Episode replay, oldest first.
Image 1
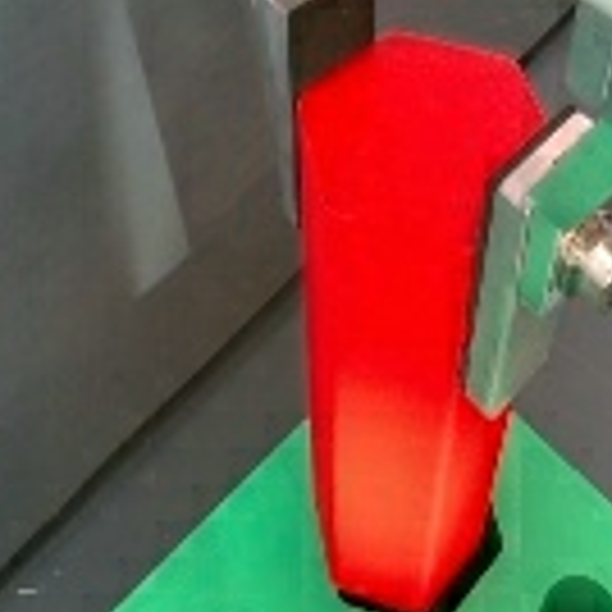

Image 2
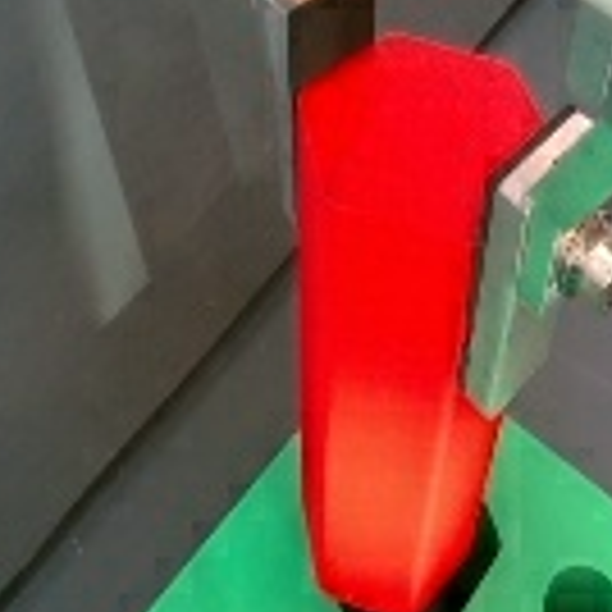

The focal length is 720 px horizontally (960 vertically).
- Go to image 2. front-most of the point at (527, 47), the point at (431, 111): The point at (431, 111).
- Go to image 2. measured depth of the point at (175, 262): 12.0 inches.
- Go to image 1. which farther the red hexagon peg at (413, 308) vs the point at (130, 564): The point at (130, 564).
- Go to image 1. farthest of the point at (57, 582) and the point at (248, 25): The point at (248, 25).
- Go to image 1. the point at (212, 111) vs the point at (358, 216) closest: The point at (358, 216).
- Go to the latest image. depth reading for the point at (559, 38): 16.4 inches.
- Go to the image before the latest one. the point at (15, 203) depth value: 11.0 inches.
